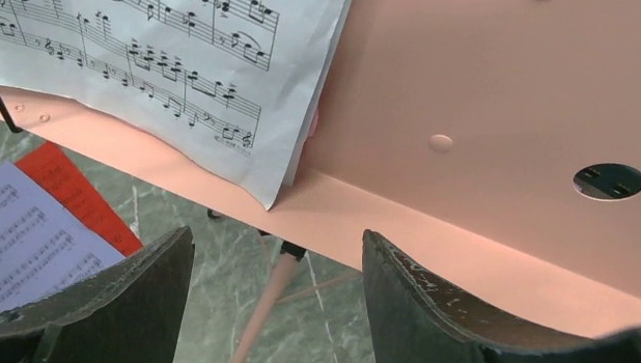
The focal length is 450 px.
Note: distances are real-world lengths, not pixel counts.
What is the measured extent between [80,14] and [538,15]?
0.491 feet

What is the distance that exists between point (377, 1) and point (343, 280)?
54.1 centimetres

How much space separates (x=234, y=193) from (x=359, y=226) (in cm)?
5.6

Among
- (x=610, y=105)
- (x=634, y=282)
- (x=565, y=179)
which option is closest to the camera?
(x=610, y=105)

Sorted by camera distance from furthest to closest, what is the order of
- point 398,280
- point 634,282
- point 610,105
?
point 634,282
point 610,105
point 398,280

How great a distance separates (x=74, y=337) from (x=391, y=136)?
0.414 feet

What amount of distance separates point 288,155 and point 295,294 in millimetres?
470

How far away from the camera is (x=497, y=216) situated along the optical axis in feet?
0.601

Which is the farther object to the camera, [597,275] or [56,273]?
[56,273]

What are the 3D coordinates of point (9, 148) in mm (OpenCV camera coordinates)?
(-450, -47, 619)

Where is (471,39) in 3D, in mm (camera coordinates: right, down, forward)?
(41, -39, 125)

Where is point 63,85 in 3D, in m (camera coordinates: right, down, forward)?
(-0.115, -0.043, 0.193)

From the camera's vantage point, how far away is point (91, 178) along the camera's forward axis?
62.4 centimetres

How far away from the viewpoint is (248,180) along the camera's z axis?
18.9 cm

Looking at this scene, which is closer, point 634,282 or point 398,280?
point 398,280

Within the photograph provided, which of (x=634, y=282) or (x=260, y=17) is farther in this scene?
(x=634, y=282)

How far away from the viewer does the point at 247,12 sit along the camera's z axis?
13.0 cm

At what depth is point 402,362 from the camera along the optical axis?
0.308ft

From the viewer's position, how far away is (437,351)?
2.84 inches

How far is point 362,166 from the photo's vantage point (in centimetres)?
18.9

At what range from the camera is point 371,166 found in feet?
0.611

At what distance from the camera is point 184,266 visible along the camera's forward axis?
0.444ft

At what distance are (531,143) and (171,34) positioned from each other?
0.407 feet
